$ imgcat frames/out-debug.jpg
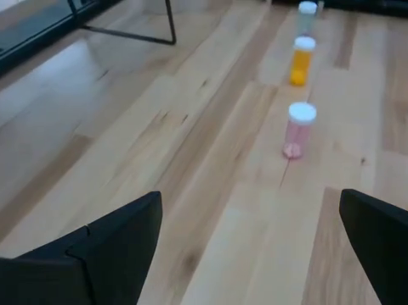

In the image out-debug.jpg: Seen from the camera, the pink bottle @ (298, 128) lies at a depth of 262 millimetres.
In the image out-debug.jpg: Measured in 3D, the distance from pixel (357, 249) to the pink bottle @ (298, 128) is 185 millimetres.
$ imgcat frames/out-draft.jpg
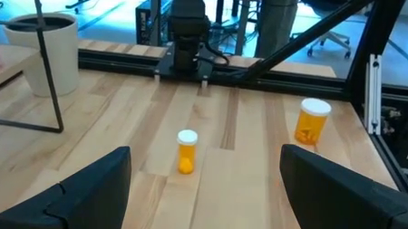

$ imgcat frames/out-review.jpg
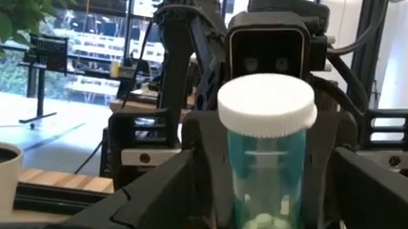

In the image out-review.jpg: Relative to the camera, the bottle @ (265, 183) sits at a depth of 87 millimetres.
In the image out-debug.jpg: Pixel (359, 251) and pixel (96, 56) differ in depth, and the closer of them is pixel (359, 251).
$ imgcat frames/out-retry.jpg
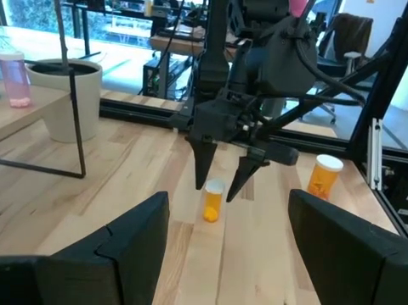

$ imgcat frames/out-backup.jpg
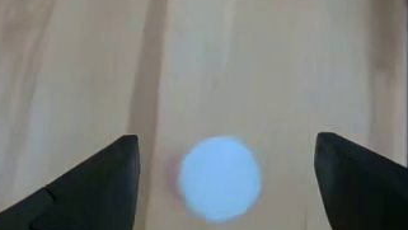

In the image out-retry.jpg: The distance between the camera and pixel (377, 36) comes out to 3395 millimetres.
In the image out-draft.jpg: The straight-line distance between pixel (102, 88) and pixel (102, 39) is 2545 millimetres.
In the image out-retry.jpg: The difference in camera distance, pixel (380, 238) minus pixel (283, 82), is -218 millimetres.
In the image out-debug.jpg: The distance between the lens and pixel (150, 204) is 95 millimetres.
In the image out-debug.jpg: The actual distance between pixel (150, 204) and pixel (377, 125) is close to 329 millimetres.
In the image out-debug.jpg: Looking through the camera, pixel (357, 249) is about 91 millimetres away.
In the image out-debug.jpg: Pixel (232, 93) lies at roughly 383 millimetres from the camera.
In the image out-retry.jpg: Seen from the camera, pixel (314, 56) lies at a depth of 287 millimetres.
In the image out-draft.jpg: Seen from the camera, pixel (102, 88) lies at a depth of 612 millimetres.
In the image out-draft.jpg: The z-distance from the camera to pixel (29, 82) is 555 millimetres.
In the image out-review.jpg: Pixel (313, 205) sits 100 millimetres from the camera.
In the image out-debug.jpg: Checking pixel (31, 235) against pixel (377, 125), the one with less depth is pixel (31, 235).
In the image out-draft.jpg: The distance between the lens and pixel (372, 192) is 72 millimetres.
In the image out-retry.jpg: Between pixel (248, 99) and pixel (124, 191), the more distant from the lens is pixel (124, 191).
